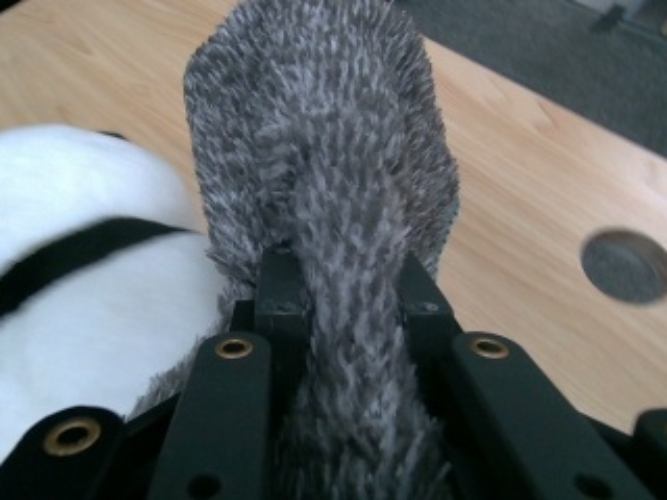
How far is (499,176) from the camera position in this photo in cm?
30.7

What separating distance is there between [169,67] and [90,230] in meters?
0.244

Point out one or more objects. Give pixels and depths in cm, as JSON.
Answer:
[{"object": "cloth", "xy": [326, 136], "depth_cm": 10.1}, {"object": "panda", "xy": [67, 303], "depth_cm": 15.1}]

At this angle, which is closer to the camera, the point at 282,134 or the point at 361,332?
the point at 361,332

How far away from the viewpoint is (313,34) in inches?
5.22

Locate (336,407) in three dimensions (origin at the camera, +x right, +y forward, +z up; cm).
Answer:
(0.0, 7.2, -2.5)

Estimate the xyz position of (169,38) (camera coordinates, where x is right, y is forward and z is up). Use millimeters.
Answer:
(-144, 386, 186)

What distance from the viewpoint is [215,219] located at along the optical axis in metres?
0.119

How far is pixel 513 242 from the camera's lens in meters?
0.284

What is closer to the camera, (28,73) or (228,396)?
(228,396)

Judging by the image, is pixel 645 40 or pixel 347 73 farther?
pixel 645 40

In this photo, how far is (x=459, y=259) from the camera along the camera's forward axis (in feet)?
0.916

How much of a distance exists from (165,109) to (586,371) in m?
0.331

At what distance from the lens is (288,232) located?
9.5 centimetres

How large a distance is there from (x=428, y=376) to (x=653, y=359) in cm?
23.0

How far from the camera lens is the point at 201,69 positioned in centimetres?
13.6

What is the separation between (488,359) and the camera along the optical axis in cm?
7.2

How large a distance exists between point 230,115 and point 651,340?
9.87 inches
